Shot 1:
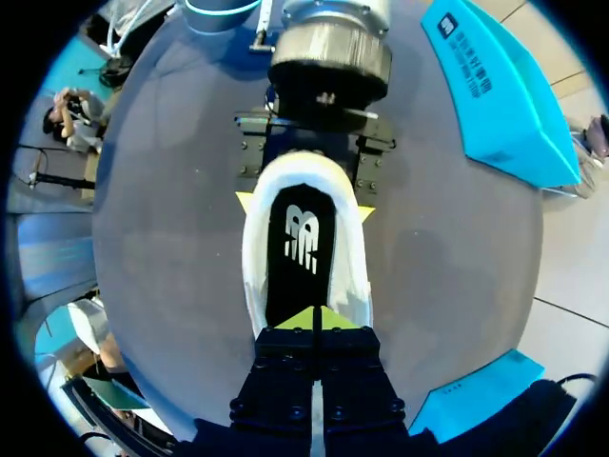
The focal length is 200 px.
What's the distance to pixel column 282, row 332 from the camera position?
3.2 inches
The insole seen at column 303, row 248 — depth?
6.9 inches
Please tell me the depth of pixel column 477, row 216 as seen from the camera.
8.9 inches
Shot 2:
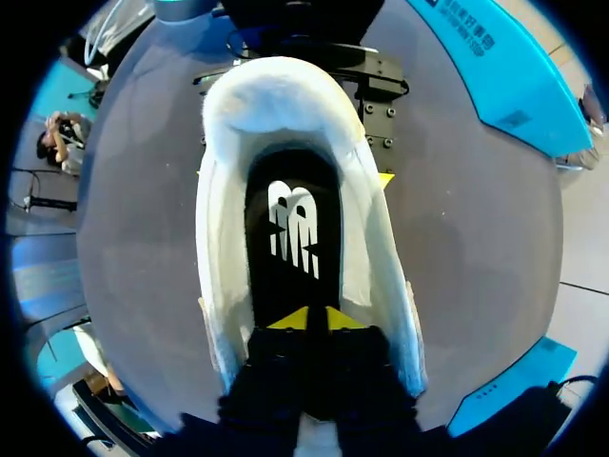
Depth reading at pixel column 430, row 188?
6.3 inches
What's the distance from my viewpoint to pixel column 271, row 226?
4.6 inches
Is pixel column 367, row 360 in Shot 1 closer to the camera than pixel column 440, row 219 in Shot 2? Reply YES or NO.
YES
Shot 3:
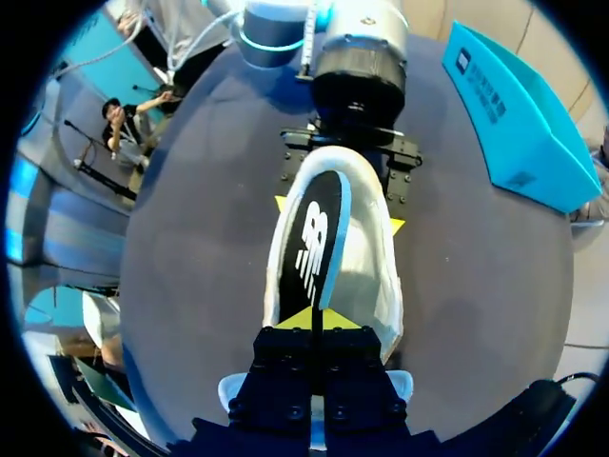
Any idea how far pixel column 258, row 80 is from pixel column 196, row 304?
16.6 inches
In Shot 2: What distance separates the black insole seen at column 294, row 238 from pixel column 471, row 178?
7.6 inches
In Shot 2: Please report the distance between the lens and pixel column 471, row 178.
6.4 inches
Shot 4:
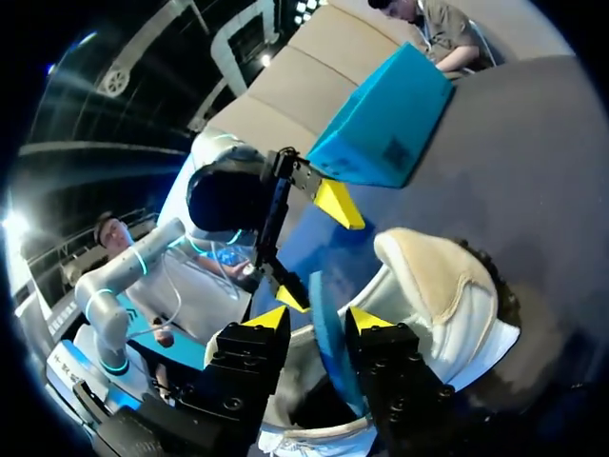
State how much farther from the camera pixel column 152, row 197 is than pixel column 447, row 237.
161.8 inches
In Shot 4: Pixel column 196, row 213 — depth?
6.6 inches
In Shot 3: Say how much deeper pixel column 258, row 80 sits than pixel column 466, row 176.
3.7 inches
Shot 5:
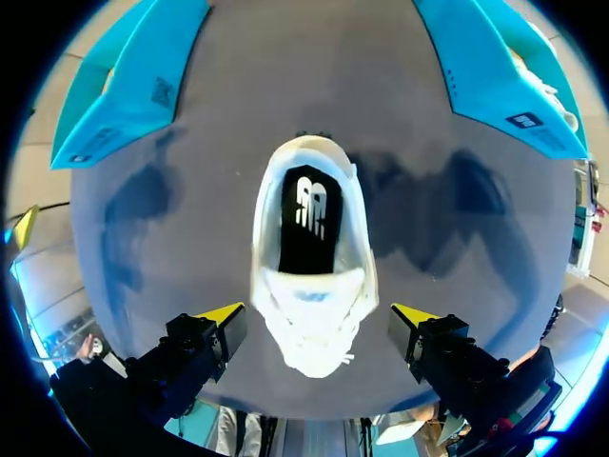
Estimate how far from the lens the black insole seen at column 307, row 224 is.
7.7 inches
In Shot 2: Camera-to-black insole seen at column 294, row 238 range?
4.6 inches
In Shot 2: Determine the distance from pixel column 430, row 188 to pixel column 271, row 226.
5.6 inches
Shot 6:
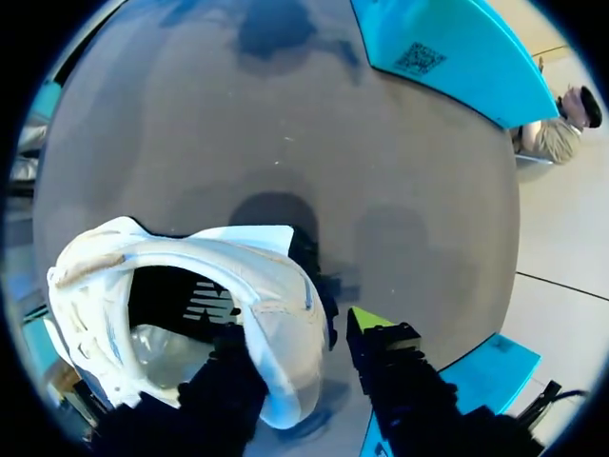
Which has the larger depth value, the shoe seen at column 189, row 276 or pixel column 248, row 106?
pixel column 248, row 106
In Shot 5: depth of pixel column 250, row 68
7.6 inches
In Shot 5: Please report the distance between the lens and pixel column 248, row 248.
9.6 inches
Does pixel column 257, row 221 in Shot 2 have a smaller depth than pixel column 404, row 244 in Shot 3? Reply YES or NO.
YES
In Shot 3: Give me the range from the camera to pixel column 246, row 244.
9.1 inches
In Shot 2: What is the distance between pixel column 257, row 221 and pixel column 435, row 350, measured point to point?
8.7 inches
